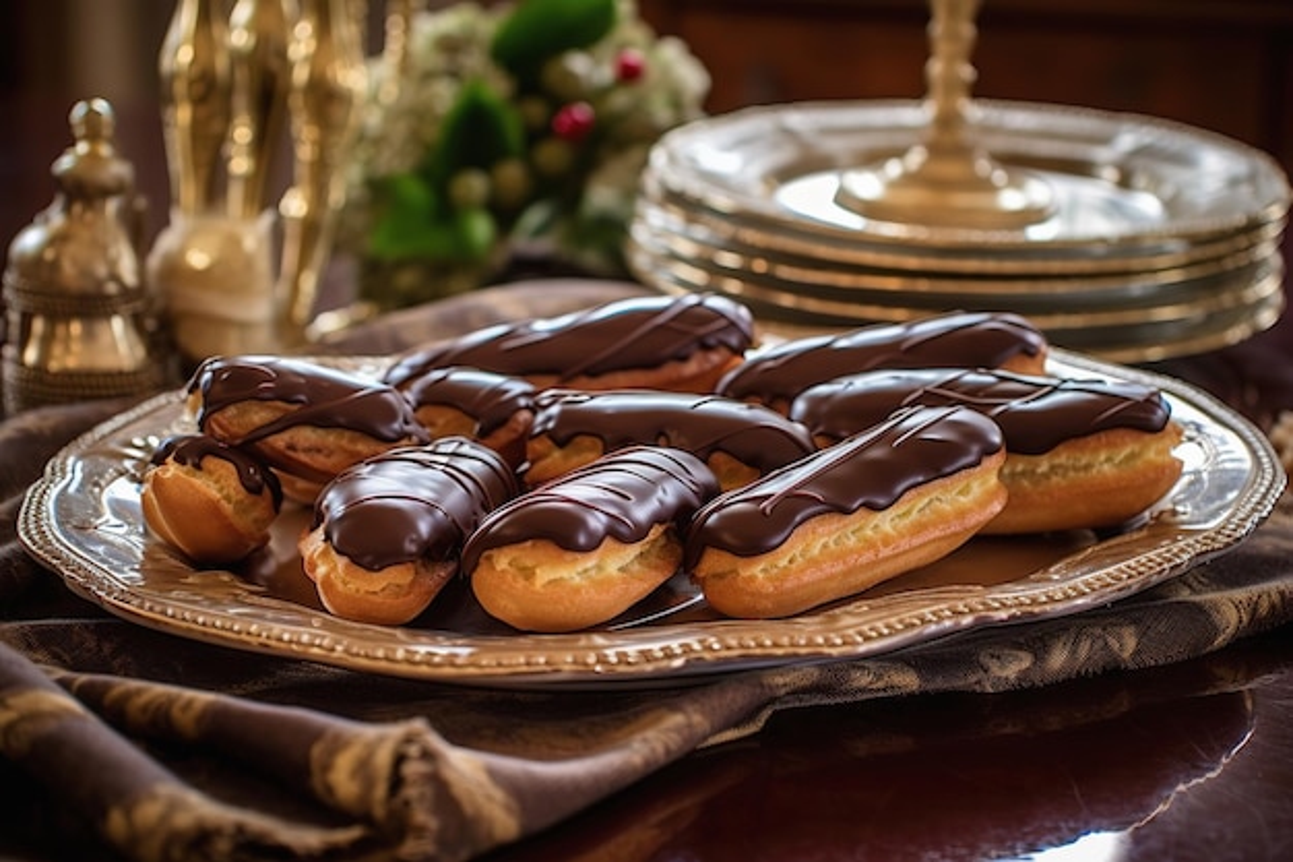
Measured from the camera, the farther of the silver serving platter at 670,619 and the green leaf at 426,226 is the green leaf.
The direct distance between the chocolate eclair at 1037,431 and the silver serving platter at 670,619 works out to 15 cm.
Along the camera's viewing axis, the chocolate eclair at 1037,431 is 99 cm out.
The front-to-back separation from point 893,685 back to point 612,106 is 57 cm.
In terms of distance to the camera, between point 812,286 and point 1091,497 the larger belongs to point 812,286.
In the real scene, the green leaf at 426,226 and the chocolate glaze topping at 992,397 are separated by 48 cm, point to point.
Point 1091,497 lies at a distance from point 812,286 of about 32 cm.
